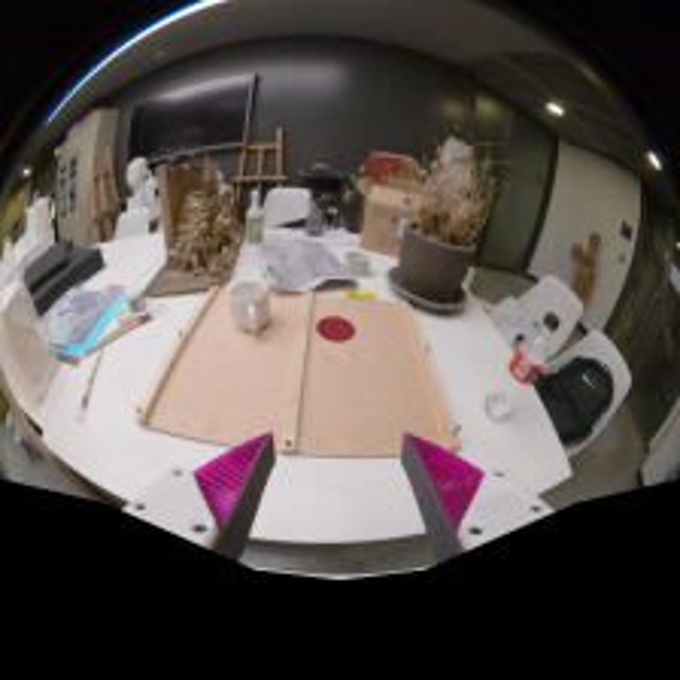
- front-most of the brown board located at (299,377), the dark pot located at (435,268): The brown board
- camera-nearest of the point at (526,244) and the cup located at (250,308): The cup located at (250,308)
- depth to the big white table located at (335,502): 317 millimeters
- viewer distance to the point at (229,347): 524 millimeters
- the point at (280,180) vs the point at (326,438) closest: The point at (326,438)
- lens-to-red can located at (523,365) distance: 370 millimeters
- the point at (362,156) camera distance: 2123 millimeters
